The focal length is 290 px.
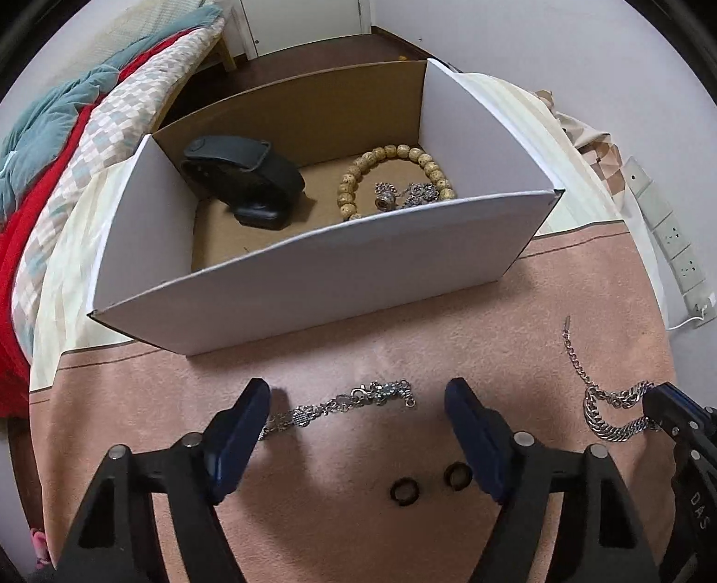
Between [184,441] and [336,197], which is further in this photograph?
[336,197]

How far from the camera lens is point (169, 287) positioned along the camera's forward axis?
0.232 feet

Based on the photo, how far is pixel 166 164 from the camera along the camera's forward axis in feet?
0.433

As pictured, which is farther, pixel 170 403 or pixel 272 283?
pixel 170 403

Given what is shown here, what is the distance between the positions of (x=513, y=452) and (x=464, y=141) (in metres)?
0.141

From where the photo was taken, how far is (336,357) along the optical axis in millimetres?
128

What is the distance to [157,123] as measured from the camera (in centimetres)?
43.8

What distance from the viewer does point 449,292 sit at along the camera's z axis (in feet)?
0.445

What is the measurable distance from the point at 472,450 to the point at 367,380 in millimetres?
58

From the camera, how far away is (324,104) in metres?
0.141

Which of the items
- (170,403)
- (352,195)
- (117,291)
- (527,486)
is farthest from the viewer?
(352,195)

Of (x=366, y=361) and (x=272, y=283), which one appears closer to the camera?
(x=272, y=283)

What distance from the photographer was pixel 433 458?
106 mm

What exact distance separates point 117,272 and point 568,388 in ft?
0.714

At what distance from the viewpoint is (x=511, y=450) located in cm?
6.5

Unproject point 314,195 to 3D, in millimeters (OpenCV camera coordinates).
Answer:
(-27, -60, 167)

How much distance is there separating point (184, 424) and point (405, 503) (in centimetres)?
11.6

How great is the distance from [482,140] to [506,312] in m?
0.086

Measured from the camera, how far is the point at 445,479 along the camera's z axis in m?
0.100

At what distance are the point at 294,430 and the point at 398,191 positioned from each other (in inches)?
5.63

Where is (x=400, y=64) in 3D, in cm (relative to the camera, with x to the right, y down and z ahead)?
(2.4, -13.1, 12.4)

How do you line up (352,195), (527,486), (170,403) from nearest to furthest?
(527,486) < (170,403) < (352,195)

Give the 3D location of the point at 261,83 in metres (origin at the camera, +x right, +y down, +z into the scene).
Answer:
(-0.515, -1.129, 1.169)
